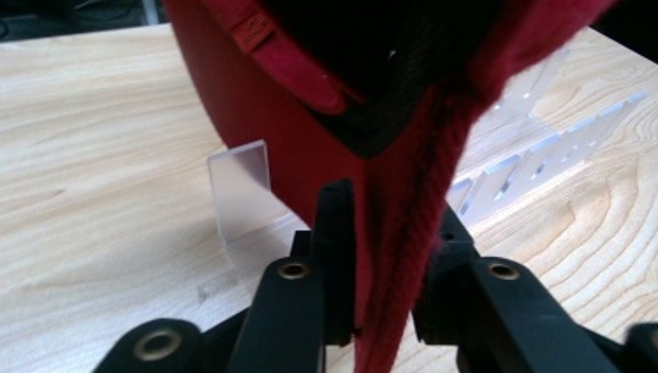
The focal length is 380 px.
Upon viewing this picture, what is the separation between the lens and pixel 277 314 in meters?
0.060

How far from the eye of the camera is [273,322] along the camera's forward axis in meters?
0.058

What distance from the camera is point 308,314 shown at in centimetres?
6.0

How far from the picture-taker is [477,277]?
0.229 feet

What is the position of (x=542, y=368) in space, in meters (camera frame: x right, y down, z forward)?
(0.028, 0.024, 0.049)

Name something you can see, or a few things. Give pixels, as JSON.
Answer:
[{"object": "small clear plastic stand", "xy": [240, 189]}, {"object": "red cloth", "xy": [391, 270]}]

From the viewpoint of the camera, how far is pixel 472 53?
5.1cm

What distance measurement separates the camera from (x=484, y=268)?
7.2 centimetres

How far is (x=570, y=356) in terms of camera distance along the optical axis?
0.168 ft

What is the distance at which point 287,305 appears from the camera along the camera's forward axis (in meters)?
0.062

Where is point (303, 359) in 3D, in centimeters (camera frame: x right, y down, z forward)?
(-0.3, 2.4, 5.2)
